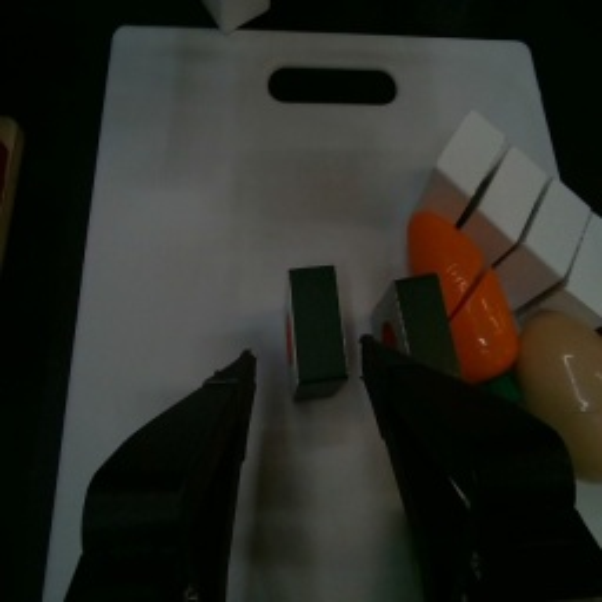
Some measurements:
Say the depth of the spot at pixel (407, 78).

20.0 cm.

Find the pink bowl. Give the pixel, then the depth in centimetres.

No pink bowl in view.

How far into the scene is the spot at pixel (471, 88), counting from the camera?

20.2 cm.

Can you see the white cutting board? Yes or no?

Yes.

